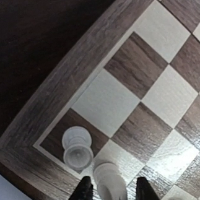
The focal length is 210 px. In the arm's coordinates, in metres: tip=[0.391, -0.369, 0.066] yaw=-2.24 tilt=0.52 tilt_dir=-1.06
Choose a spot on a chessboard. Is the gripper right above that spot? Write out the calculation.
Chessboard: at (168, 90)
Where the gripper would land: (114, 185)
Gap right in the image ≈ 0.041 m
Gap up in the image ≈ 0.046 m
Image right, in the arm's axes = (cos(yaw), sin(yaw)) = (cos(-2.24), sin(-2.24)) = (-0.620, -0.784)
Image up, in the arm's axes = (-sin(yaw), cos(yaw)) = (0.784, -0.620)
Move = gap right * image right + gap up * image up = 0.041 * (-0.620, -0.784) + 0.046 * (0.784, -0.620) = (0.011, -0.061) m
Goal = tip + move = (0.391, -0.369) + (0.011, -0.061) = (0.402, -0.430) m
Distance to move = sqrt(0.011^2 + (-0.061)^2) = 0.062 m
Lined up (within 0.02 m)? 0.062 >= 0.02, so no
